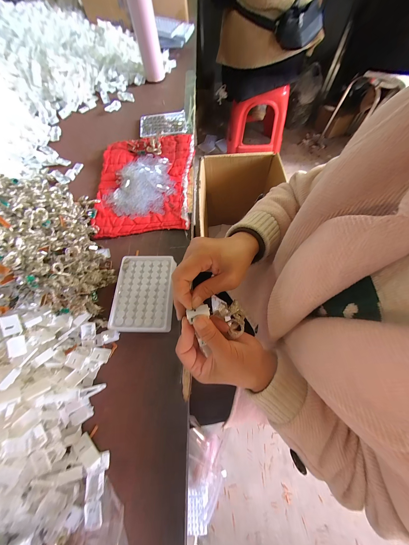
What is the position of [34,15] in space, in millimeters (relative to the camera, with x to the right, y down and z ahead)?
(-589, -887, 668)

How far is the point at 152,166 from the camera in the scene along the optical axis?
480 mm

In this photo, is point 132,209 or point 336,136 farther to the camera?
point 336,136

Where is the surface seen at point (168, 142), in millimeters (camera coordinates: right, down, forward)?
(-96, -349, 520)

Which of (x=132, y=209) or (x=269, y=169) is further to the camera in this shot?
(x=269, y=169)

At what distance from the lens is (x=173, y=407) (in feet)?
0.957

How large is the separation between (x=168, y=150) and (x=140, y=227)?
0.241 m

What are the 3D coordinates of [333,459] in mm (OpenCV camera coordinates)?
(149, 215, 222)

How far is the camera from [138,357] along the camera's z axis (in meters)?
0.323

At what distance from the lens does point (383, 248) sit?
0.157 m

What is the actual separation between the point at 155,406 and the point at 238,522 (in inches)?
35.11

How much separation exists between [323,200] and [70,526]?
0.488 m

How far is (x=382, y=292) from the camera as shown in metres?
0.191

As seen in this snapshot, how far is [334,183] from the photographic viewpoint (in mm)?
199

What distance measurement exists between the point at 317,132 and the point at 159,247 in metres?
1.853

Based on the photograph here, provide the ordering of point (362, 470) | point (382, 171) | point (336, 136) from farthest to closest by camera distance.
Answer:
point (336, 136) > point (362, 470) > point (382, 171)

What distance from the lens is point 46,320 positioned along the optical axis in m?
0.302

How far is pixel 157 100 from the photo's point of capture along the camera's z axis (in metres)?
0.614

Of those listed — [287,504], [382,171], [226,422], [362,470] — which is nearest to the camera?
[382,171]

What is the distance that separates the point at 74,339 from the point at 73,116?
0.694 meters

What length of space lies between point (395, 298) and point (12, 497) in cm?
47.5

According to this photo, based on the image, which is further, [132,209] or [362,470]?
[132,209]

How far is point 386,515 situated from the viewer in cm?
19.5
